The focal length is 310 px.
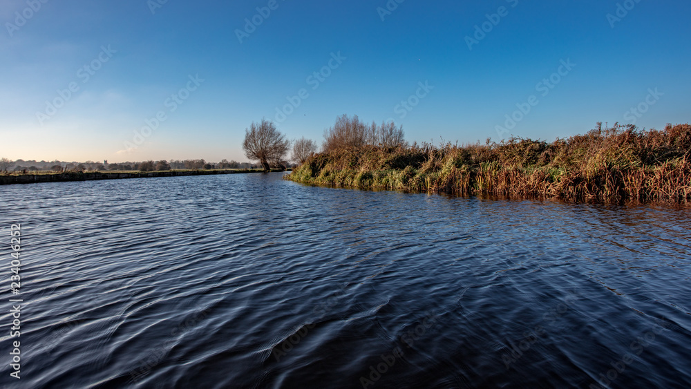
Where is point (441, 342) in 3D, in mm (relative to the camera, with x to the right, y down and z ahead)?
(1023, 1581, 3291)

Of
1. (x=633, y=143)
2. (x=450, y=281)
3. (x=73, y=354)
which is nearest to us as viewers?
(x=73, y=354)

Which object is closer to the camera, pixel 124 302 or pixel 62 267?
pixel 124 302

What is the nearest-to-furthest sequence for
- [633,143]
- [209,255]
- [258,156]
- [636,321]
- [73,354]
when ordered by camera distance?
[73,354] → [636,321] → [209,255] → [633,143] → [258,156]

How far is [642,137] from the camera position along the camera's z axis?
17.6 m

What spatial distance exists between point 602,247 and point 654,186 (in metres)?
10.7

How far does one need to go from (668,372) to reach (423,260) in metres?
3.59

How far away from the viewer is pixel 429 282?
4.99 metres

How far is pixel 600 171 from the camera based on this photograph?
1464cm

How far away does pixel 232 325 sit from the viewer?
3637 millimetres

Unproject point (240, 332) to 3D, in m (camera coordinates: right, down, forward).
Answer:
(-1.19, 1.56, 3.49)

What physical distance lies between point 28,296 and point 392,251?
6.15 m

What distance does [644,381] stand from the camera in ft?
8.87

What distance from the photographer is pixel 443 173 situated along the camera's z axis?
20.5 meters

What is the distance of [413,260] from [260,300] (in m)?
3.13

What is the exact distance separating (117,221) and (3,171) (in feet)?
156

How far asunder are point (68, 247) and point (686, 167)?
22.3 meters

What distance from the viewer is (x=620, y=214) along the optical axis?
35.0 ft

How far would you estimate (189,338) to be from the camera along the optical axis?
3.36 metres

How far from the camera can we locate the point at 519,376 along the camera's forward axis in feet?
9.09

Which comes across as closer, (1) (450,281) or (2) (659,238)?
(1) (450,281)

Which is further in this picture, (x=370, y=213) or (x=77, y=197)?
(x=77, y=197)

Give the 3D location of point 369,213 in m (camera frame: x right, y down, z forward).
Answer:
(0.95, 0.74, 12.23)
